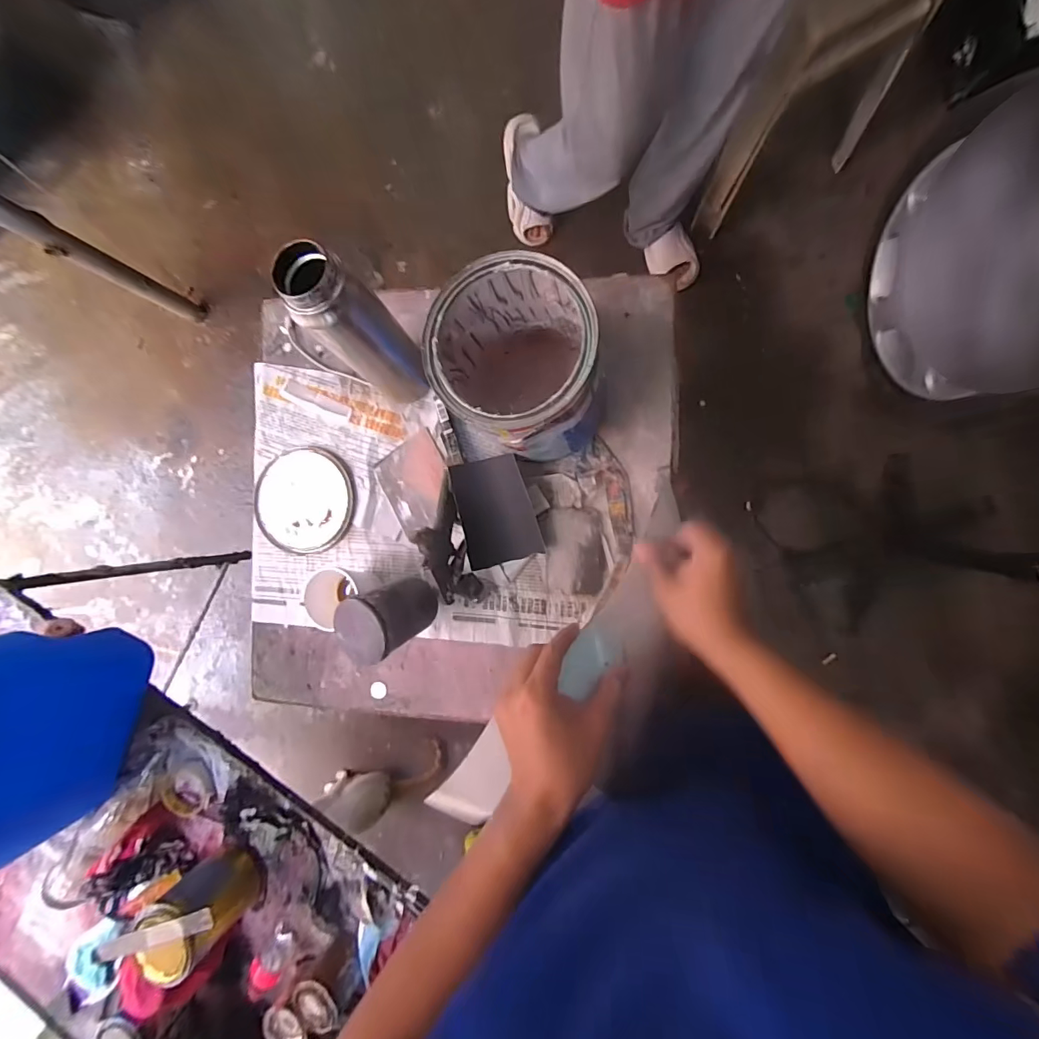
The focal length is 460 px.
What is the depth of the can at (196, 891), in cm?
69.5
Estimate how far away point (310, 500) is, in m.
0.679
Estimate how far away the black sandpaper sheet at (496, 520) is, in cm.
60.3
